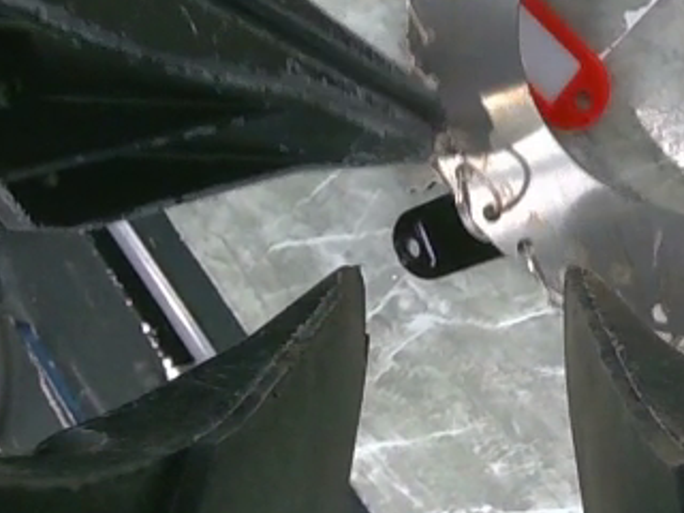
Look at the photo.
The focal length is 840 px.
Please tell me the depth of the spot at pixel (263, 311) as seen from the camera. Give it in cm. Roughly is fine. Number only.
30
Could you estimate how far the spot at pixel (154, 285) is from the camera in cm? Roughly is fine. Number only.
33
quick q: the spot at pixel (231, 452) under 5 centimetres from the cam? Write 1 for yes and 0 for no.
0
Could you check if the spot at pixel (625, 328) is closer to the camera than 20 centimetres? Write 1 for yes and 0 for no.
1
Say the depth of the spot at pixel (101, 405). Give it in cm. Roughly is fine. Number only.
36
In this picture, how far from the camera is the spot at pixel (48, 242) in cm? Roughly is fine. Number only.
37
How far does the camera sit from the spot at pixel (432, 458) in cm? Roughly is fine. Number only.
26
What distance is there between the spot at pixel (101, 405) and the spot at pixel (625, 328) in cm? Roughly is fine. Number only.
29
